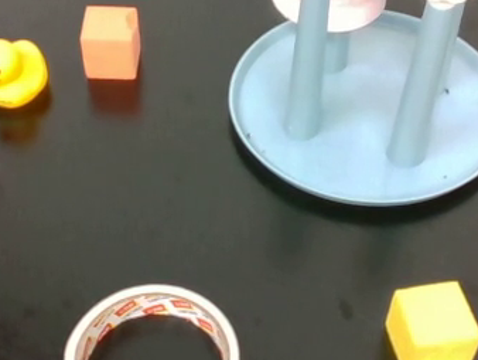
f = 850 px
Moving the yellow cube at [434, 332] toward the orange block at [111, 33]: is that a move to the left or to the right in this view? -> Left.
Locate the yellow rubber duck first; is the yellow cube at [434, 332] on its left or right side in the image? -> Right.
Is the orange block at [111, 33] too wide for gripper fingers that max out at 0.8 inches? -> Yes.
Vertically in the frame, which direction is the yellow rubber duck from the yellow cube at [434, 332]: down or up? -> Up.
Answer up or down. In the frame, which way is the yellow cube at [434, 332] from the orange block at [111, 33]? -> Down.
